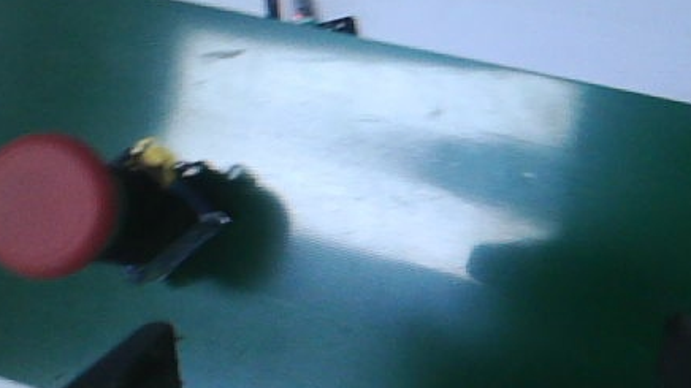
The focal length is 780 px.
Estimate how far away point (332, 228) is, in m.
0.261
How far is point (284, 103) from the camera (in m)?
0.268
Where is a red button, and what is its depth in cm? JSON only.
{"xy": [45, 200], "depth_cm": 17.2}
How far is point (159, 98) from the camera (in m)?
0.274
